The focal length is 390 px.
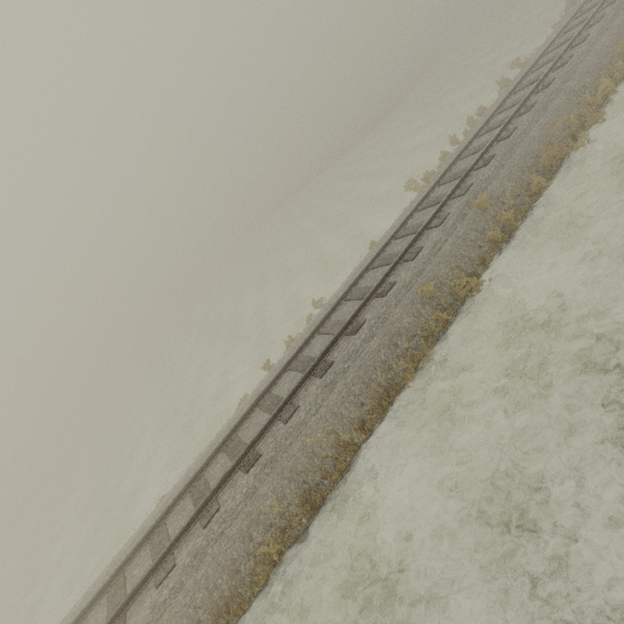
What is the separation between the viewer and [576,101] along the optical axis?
1206cm

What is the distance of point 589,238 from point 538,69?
37.7 feet

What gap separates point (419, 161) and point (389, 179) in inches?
100

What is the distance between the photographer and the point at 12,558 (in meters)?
22.3

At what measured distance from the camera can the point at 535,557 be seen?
5007 mm

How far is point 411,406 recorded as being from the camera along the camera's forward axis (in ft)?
27.3

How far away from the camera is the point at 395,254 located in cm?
1220

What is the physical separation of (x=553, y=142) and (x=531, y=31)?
23.6 metres

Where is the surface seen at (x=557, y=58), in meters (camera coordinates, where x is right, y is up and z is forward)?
(8.78, 9.10, 14.80)

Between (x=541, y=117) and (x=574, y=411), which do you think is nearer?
(x=574, y=411)

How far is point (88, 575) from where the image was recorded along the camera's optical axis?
13.8 m

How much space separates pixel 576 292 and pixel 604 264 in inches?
30.0

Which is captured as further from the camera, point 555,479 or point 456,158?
point 456,158

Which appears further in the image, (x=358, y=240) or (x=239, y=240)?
(x=239, y=240)

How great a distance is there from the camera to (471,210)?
1126cm

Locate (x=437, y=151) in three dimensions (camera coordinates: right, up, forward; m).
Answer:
(6.75, 8.69, 21.92)

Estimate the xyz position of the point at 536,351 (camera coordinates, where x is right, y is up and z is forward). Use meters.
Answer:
(4.17, -0.74, 7.44)

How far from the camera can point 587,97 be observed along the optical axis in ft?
38.9

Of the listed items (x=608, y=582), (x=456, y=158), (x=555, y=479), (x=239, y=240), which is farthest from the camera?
(x=239, y=240)

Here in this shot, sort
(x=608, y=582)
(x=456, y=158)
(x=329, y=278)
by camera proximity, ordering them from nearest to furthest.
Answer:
(x=608, y=582) < (x=456, y=158) < (x=329, y=278)
